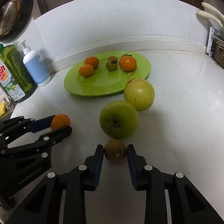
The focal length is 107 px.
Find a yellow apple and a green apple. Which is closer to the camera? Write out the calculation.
Yellow apple: pixel (139, 94), depth ~ 14.3 cm
Green apple: pixel (118, 119), depth ~ 12.2 cm
Compare the depths: 12.2 < 14.3
Closer to the camera: green apple
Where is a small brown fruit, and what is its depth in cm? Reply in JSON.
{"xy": [115, 153], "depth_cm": 11.5}
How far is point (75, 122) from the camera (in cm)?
18.2
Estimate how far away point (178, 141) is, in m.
0.132
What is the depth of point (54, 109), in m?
0.215
